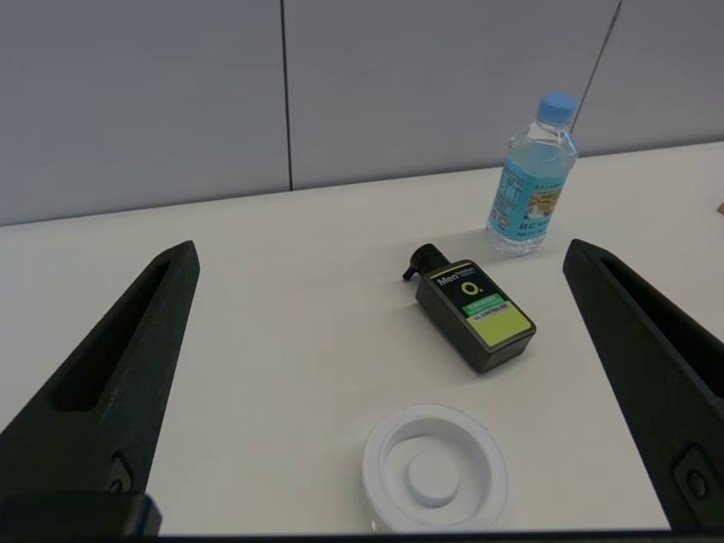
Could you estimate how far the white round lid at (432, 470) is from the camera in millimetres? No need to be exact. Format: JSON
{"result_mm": 351}
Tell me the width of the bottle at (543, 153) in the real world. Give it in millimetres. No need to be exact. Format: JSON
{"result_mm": 61}
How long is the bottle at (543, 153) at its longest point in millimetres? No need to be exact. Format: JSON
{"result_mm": 176}
